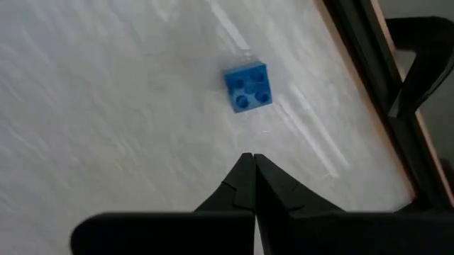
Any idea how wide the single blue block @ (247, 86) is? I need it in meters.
0.03 m
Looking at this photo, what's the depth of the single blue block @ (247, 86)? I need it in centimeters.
19 cm
